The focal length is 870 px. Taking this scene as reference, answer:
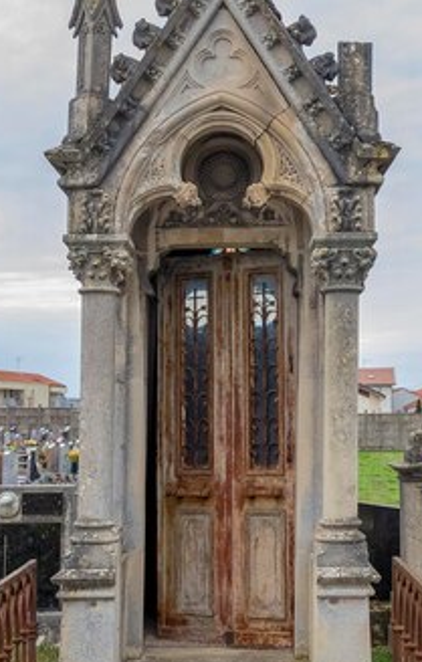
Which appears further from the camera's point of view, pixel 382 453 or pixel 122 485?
pixel 382 453

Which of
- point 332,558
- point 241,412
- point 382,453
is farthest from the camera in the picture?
point 382,453

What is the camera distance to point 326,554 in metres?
5.17

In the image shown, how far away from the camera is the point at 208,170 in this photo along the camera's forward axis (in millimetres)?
6171

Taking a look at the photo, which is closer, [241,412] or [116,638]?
[116,638]

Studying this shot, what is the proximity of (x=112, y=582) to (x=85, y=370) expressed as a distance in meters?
1.29

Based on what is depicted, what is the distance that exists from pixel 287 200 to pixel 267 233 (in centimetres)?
37

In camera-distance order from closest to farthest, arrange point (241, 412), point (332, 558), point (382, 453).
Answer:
1. point (332, 558)
2. point (241, 412)
3. point (382, 453)

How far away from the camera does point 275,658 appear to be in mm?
5745

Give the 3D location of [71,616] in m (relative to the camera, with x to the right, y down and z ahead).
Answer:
(-0.83, 1.69, 5.14)

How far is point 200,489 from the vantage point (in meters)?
6.14

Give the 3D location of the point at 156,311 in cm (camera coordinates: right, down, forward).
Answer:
(-40, -14, 644)

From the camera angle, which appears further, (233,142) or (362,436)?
(362,436)

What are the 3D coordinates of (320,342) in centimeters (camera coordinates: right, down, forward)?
(72, 7, 576)

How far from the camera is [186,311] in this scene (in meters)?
6.34

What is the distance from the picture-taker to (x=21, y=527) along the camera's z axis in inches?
334

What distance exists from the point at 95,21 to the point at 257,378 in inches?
104

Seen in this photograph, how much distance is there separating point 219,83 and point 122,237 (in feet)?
3.88

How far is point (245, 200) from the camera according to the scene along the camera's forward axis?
5.84m

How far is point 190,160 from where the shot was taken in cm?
604

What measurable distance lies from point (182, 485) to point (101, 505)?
99 cm

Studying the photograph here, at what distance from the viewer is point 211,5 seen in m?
5.58

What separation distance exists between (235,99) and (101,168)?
3.15 feet
